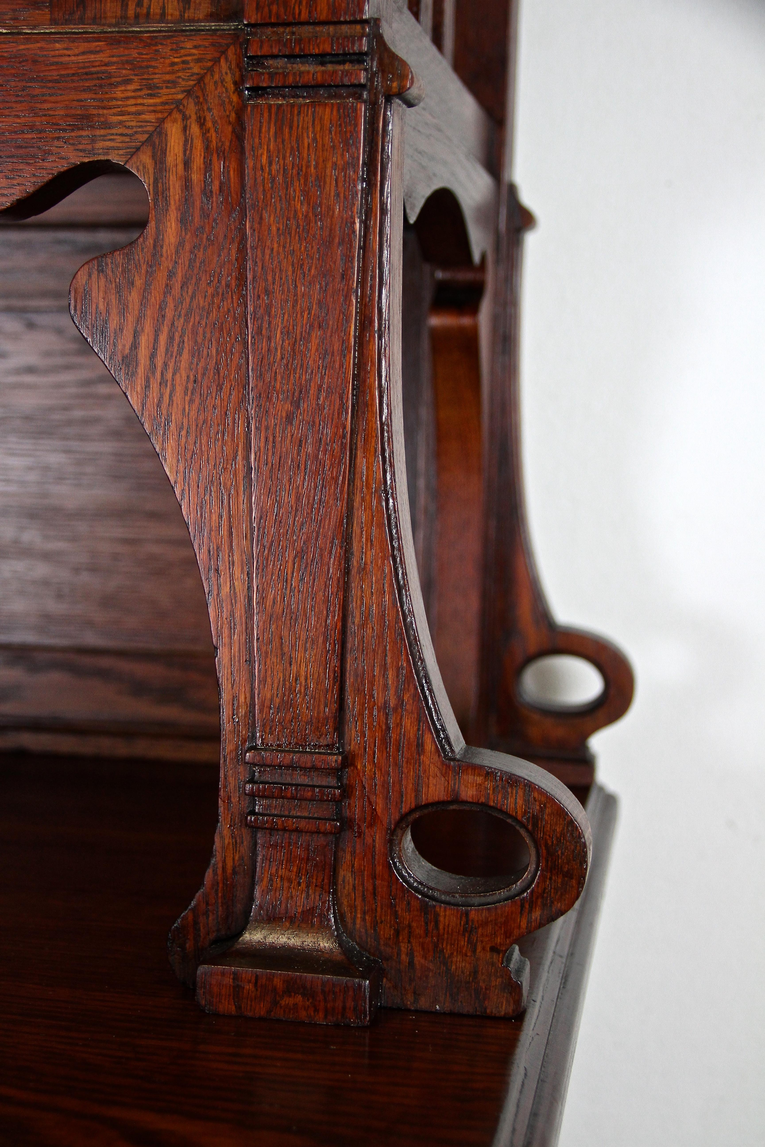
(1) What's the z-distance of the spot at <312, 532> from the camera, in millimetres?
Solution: The depth is 408 millimetres.
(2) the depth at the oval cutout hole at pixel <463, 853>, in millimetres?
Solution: Estimated at 530 millimetres.
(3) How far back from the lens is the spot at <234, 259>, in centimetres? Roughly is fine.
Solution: The depth is 41 centimetres.
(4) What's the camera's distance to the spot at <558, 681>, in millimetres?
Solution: Roughly 729 millimetres from the viewpoint.
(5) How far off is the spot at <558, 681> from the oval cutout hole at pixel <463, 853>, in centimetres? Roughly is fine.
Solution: That's roughly 21 centimetres.
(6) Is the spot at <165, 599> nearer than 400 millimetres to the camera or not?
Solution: no
